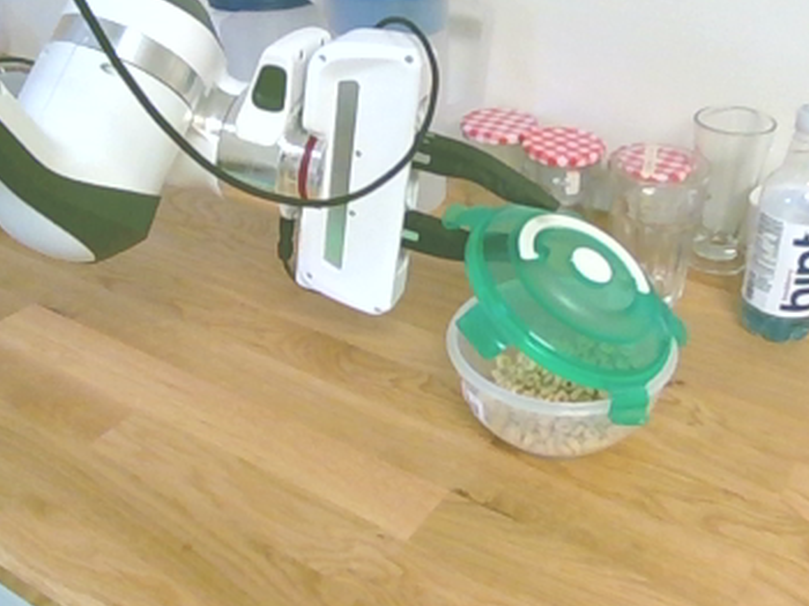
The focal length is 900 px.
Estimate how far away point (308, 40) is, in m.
0.585
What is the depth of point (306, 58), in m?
0.568
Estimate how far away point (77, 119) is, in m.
0.505
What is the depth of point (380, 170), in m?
0.597
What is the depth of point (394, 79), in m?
0.564
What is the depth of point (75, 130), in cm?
50.3
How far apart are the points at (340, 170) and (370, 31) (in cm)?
9.4
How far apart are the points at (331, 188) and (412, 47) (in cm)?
11.6
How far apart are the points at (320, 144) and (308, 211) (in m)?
0.053
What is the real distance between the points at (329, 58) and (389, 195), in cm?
9.8
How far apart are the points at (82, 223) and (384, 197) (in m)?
0.192
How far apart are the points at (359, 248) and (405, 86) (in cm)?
12.6
